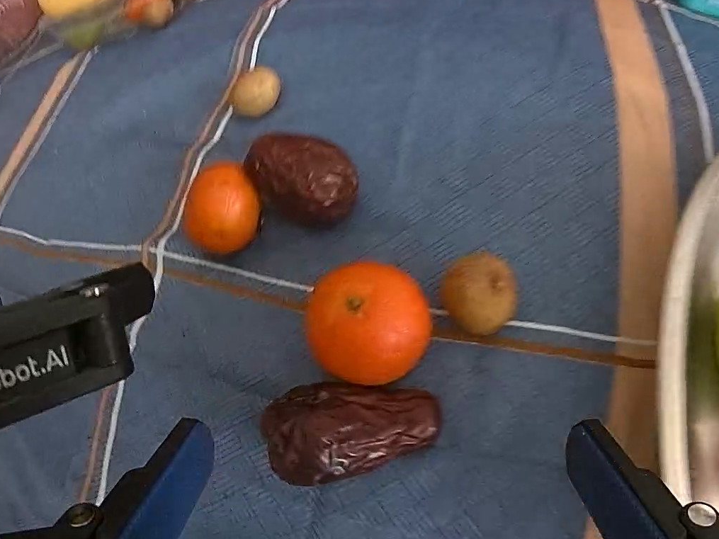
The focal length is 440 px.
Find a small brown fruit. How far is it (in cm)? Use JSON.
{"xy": [478, 292], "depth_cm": 12.9}
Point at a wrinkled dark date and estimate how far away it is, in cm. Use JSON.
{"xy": [350, 434], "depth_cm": 11.9}
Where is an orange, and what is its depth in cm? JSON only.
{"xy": [368, 323], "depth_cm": 12.3}
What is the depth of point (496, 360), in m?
0.14
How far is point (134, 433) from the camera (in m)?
0.15
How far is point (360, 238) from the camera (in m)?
0.16
